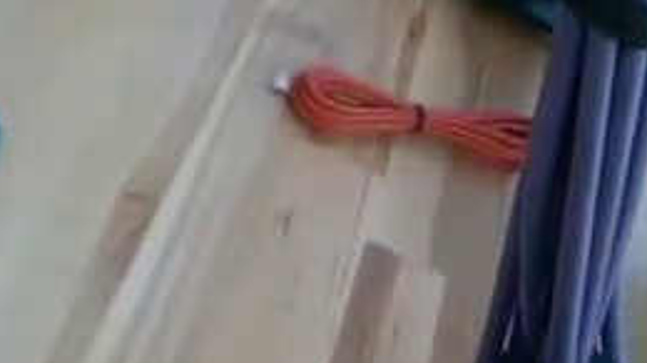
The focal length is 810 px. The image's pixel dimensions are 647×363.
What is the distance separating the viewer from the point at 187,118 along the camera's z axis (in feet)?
1.230

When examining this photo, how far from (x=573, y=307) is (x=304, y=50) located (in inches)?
13.77

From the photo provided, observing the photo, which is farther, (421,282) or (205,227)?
(421,282)

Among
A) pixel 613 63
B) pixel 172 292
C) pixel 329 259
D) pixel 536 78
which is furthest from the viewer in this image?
pixel 536 78

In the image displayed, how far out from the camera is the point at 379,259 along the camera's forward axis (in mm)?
373

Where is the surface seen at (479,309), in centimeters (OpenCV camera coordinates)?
(7.5, 6.2, 37.9)

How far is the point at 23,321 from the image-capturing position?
301 mm

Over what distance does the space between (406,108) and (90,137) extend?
148 mm

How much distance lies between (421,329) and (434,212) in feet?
0.217

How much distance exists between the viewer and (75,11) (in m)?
0.383

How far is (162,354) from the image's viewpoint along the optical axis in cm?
31.2

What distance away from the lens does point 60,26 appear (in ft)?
1.233

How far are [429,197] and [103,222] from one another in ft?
0.508

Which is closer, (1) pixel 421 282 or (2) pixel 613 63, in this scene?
(2) pixel 613 63

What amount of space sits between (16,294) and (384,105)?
18.8 cm

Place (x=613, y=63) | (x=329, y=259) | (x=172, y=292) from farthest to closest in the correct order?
1. (x=329, y=259)
2. (x=172, y=292)
3. (x=613, y=63)

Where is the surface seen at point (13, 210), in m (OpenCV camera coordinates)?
(-0.110, 0.011, 0.322)

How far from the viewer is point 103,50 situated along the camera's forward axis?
377 mm

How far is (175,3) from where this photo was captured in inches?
16.06

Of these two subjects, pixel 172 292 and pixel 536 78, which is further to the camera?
pixel 536 78

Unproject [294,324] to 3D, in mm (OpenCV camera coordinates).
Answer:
(-10, 59, 339)

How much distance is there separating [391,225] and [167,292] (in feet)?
0.369

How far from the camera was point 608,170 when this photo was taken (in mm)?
86
